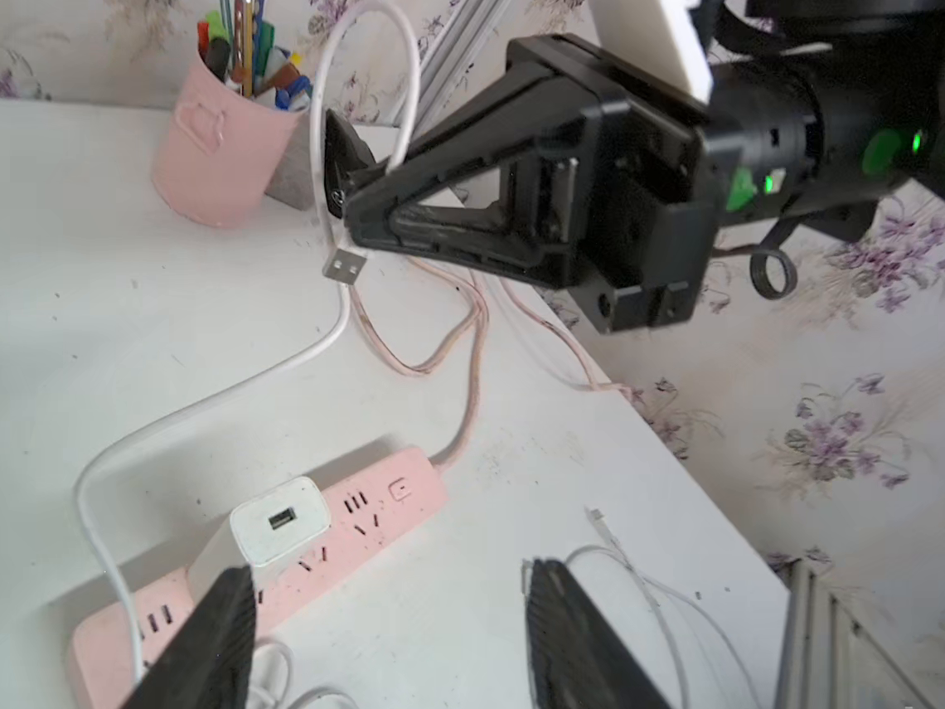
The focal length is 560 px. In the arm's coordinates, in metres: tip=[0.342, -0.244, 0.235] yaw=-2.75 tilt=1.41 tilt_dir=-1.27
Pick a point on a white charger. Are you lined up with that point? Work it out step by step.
White charger: pixel (280, 521)
Where the gripper would land if it went straight down: below the picture
Offset right in the picture ≈ 0.020 m
Offset up in the picture ≈ 0.089 m
Picture right, in the arm's axes = (cos(yaw), sin(yaw)) = (cos(-2.75), sin(-2.75)) = (-0.924, -0.382)
Picture up, in the arm's axes = (-sin(yaw), cos(yaw)) = (0.382, -0.924)
Move = offset right × picture right + offset up × picture up = 0.020 × (-0.924, -0.382) + 0.089 × (0.382, -0.924) = (0.016, -0.090) m
Goal = tip + move = (0.342, -0.244) + (0.016, -0.090) = (0.358, -0.334) m
Length of the move = √(0.016² + (-0.090)²) = 0.091 m
Lined up (within 0.02 m)? 0.091 ≥ 0.02, so no
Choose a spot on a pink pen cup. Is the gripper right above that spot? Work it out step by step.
Pink pen cup: pixel (220, 145)
Where the gripper would land if it went straight down: below the picture
Offset right in the picture ≈ -0.074 m
Offset up in the picture ≈ 0.341 m
Picture right, in the arm's axes = (cos(yaw), sin(yaw)) = (cos(-2.75), sin(-2.75)) = (-0.924, -0.382)
Picture up, in the arm's axes = (-sin(yaw), cos(yaw)) = (0.382, -0.924)
Move = offset right × picture right + offset up × picture up = -0.074 × (-0.924, -0.382) + 0.341 × (0.382, -0.924) = (0.199, -0.287) m
Goal = tip + move = (0.342, -0.244) + (0.199, -0.287) = (0.541, -0.531) m
Length of the move = √(0.199² + (-0.287)²) = 0.349 m
Lined up (within 0.02 m)? 0.349 ≥ 0.02, so no
